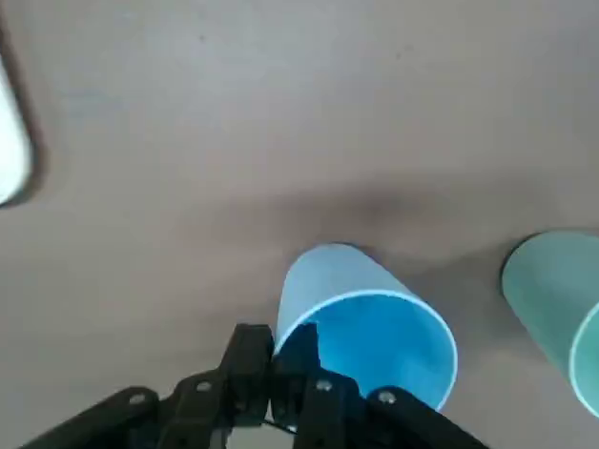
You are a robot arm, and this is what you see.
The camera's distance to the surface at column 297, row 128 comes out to eight inches.
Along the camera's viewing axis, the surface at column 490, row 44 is eight inches out.
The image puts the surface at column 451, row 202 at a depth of nine inches.
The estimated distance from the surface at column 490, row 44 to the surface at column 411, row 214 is four inches.
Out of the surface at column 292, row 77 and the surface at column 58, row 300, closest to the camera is the surface at column 292, row 77.
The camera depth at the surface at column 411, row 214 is nine inches.
